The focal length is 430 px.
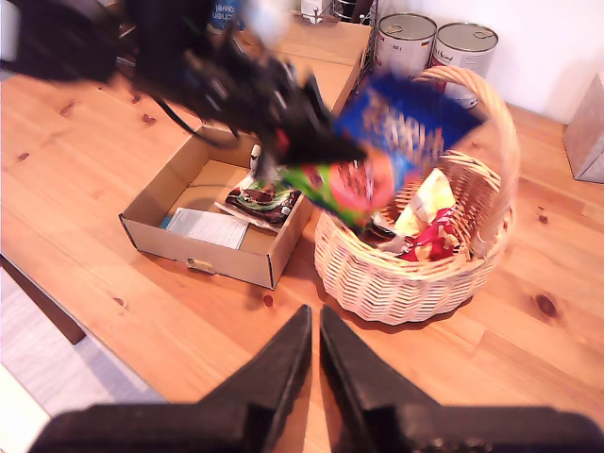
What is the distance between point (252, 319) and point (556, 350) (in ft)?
1.114

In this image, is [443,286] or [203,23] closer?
[203,23]

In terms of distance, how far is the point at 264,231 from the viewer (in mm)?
581

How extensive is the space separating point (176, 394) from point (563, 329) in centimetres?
43.1

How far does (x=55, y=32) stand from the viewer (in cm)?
27.2

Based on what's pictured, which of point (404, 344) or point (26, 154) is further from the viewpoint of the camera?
point (26, 154)

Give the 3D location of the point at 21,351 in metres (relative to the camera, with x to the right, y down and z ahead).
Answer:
(-0.841, 0.359, 1.254)

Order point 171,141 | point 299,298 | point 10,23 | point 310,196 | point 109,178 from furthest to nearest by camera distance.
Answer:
1. point 171,141
2. point 109,178
3. point 299,298
4. point 310,196
5. point 10,23

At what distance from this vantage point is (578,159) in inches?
25.44

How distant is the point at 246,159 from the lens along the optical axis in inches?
25.88

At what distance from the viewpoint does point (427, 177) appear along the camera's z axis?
1.717ft

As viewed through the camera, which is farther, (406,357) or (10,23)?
(406,357)

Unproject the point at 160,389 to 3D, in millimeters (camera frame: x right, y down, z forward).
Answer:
(-152, 165, 442)

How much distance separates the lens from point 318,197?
386 mm

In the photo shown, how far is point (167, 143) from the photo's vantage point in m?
0.707

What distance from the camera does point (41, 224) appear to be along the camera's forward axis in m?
0.591

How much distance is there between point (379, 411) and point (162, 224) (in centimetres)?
56.9

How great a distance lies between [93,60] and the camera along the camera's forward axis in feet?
0.948

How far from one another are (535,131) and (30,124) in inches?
34.17

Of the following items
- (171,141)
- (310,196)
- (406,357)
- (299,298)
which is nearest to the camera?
(310,196)

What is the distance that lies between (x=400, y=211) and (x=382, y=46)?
336mm

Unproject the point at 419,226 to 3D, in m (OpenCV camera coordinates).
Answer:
(0.135, -0.002, 0.519)

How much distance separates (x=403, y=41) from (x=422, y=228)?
364 mm
